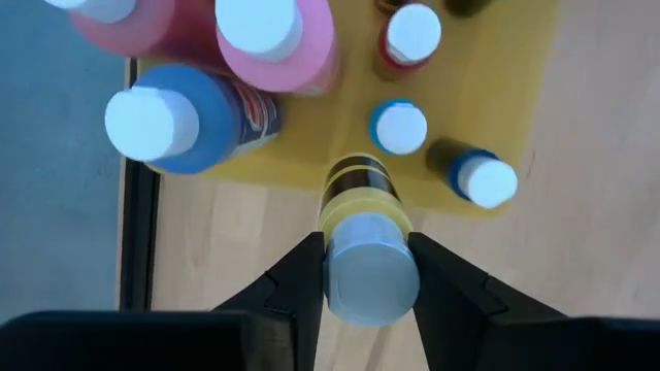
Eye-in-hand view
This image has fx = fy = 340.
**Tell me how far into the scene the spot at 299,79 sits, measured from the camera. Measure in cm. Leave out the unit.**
14.3

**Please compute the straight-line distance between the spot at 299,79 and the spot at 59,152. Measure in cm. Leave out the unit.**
128.8

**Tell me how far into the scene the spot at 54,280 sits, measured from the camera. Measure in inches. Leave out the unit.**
46.8

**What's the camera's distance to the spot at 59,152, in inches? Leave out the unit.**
42.5

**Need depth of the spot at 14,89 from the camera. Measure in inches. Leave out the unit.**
41.4

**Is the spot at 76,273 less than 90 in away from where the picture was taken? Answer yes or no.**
Yes.

